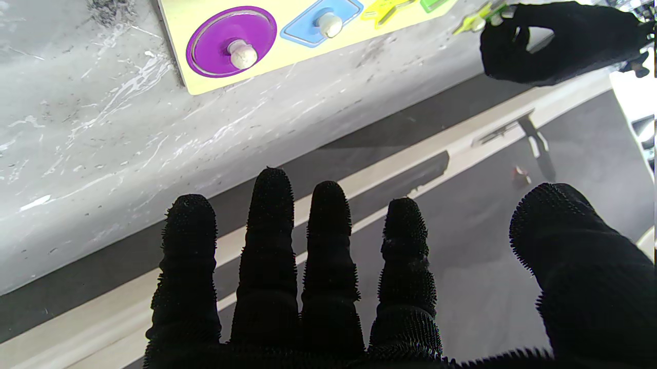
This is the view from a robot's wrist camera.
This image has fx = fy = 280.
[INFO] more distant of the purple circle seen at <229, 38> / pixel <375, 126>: pixel <375, 126>
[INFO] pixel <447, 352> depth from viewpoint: 0.568 m
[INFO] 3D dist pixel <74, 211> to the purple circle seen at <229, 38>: 0.221 m
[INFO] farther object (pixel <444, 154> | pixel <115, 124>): pixel <444, 154>
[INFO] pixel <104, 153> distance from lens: 0.185 m
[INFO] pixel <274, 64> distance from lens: 0.181 m
